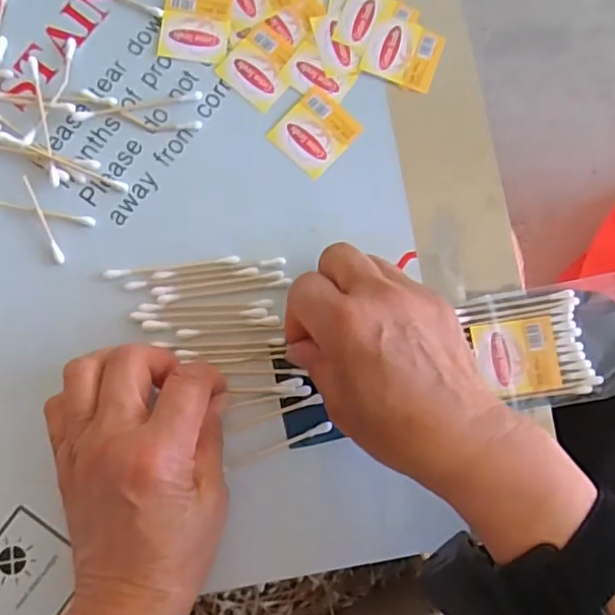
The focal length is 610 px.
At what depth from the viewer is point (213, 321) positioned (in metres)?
0.330

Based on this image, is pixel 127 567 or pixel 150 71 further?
pixel 150 71

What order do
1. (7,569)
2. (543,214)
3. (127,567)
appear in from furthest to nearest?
(543,214)
(7,569)
(127,567)

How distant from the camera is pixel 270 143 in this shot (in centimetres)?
35.0

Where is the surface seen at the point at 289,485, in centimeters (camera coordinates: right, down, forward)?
(-1.1, 10.9, 36.9)

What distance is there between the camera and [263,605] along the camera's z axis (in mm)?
674

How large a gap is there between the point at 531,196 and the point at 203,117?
62.4 centimetres

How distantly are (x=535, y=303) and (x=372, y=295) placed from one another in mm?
114

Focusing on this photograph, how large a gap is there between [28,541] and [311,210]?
231mm

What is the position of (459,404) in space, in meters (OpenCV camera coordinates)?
(0.064, 0.041, 0.255)

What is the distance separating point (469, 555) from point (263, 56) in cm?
29.0

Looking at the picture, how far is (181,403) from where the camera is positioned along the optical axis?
0.271 meters

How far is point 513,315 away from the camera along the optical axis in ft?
1.086

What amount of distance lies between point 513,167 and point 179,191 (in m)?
0.637

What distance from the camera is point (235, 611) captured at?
67.8 cm

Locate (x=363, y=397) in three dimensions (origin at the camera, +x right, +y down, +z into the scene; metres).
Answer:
(0.024, 0.038, 0.258)

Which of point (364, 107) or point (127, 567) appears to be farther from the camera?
point (364, 107)

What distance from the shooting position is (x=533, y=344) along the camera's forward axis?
330 millimetres

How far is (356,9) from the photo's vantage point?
1.184ft

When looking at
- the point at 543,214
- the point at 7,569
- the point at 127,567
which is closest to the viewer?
the point at 127,567

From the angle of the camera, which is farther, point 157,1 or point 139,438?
point 157,1

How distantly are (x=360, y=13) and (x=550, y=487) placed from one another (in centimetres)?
28.3

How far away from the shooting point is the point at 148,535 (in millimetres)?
253
